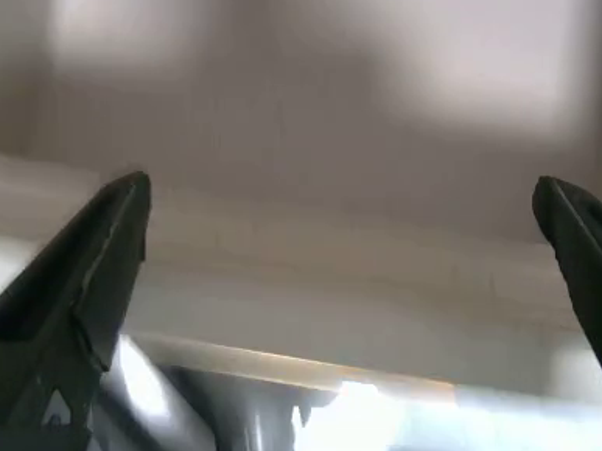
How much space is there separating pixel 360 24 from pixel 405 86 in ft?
0.152

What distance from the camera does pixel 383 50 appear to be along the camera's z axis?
0.299 meters

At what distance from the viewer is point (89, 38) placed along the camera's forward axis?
0.944 feet

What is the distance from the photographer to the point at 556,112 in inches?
11.81

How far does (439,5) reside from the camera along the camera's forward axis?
0.298 m

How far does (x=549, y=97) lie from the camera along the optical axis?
30.1 centimetres

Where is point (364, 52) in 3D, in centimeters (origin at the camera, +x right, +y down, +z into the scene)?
(3.8, -10.4, 29.9)

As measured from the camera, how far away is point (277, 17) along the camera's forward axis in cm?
29.8

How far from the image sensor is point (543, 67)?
0.300 meters

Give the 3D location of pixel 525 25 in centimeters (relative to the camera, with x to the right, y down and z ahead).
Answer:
(13.6, -12.1, 29.9)

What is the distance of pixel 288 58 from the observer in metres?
0.299

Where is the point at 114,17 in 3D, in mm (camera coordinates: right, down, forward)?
(-109, -121, 291)

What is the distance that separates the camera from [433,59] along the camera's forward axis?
30.0cm

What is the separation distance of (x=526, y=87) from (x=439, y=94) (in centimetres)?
5.4
